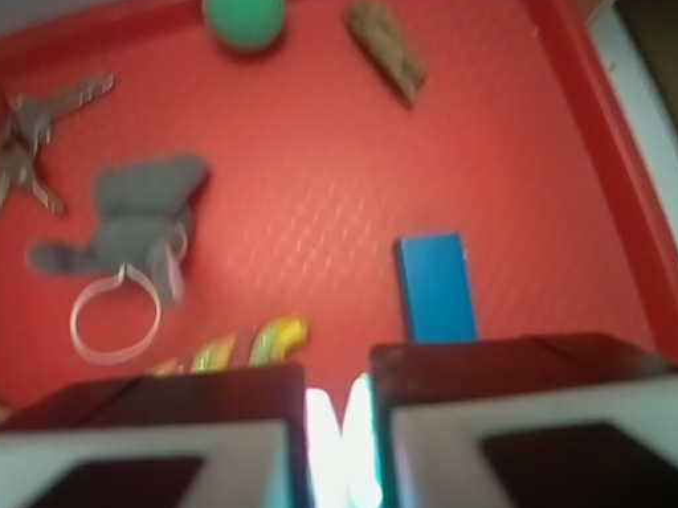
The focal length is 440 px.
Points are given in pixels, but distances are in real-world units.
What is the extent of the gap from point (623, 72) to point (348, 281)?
7.81 inches

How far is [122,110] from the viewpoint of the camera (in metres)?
0.228

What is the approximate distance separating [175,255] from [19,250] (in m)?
0.100

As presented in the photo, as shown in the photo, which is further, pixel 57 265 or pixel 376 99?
pixel 376 99

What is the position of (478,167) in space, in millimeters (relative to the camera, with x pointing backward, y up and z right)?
(-224, 45, 72)

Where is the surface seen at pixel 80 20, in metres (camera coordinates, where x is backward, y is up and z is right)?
(-0.228, 0.129, -0.143)

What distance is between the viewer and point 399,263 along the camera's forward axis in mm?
209

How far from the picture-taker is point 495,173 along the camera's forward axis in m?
0.224

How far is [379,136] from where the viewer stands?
0.226 m

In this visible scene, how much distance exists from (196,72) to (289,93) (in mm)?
52

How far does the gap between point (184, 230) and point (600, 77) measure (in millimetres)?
222

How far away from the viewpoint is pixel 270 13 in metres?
0.214

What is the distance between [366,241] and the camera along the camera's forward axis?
218mm

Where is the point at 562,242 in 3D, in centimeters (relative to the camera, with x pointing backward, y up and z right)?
(-22.0, 0.6, 11.4)

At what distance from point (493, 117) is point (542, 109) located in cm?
2.8

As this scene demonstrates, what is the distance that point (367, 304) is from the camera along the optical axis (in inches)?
8.42

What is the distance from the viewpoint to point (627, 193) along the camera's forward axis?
212 millimetres

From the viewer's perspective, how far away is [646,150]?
0.758ft

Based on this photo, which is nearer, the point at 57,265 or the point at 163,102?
the point at 57,265

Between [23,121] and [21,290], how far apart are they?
92 millimetres
